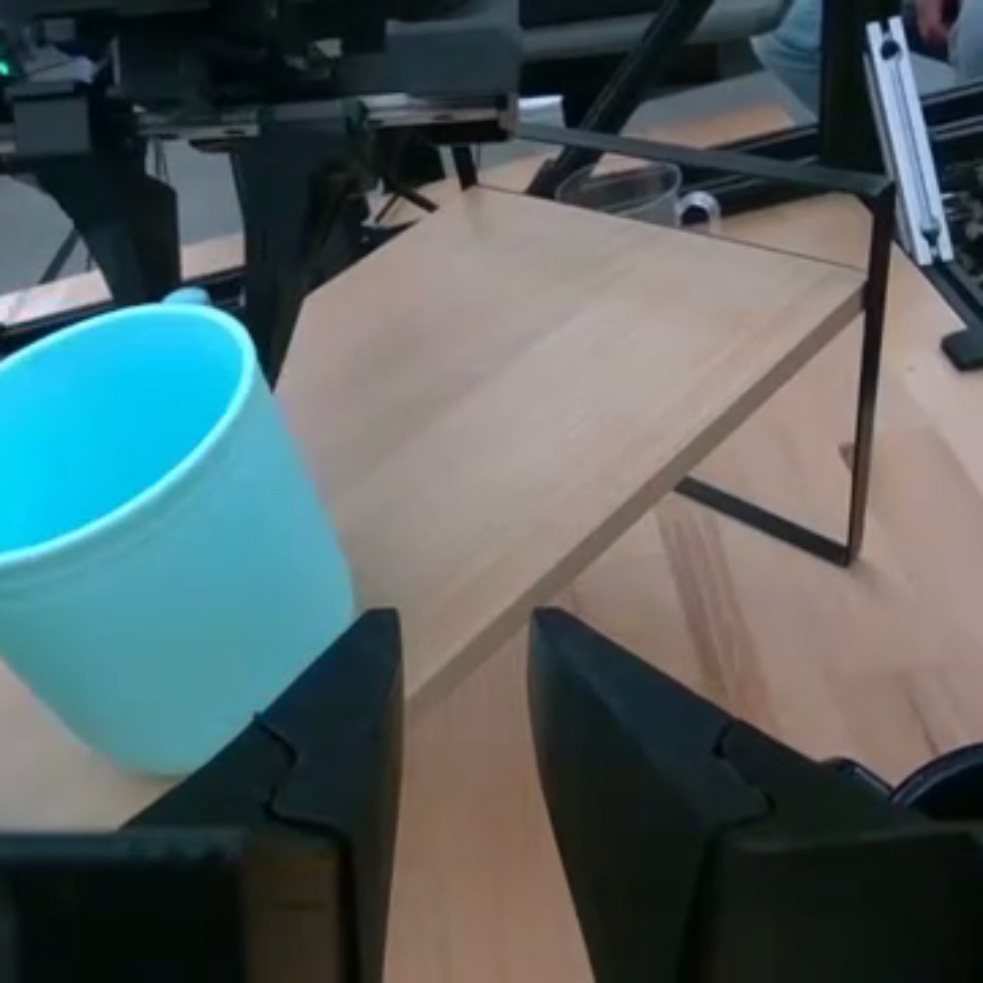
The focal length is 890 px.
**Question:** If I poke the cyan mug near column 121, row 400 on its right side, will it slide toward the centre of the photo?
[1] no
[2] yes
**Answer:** 1

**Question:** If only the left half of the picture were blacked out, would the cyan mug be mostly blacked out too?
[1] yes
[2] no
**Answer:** 1

